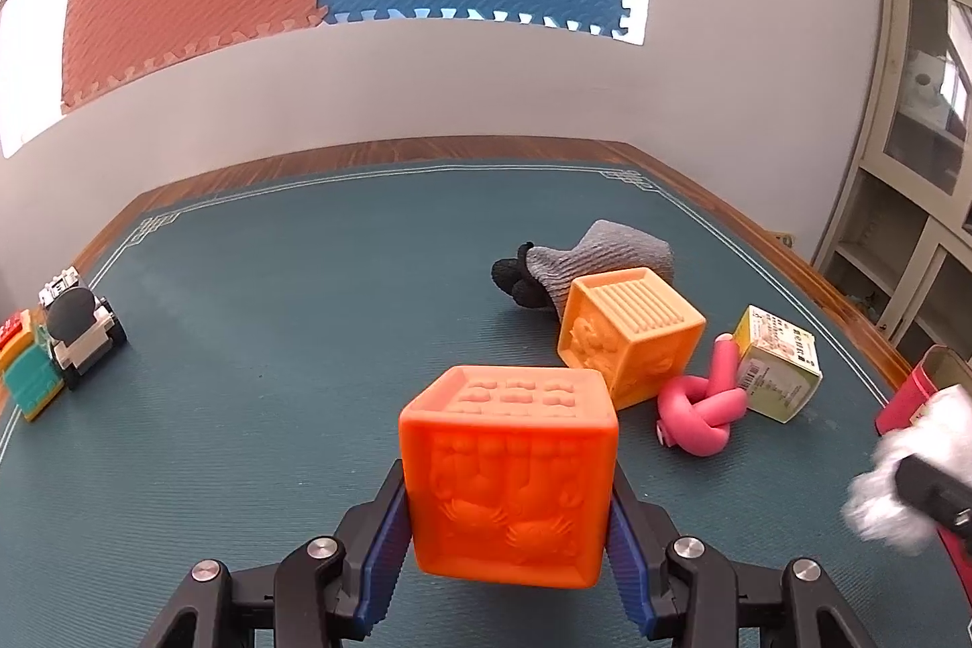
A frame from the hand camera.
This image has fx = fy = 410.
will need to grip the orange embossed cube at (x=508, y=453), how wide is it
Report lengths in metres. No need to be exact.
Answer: 0.05
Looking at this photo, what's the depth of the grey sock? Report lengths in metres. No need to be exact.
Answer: 0.23
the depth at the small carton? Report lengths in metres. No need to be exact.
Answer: 0.20
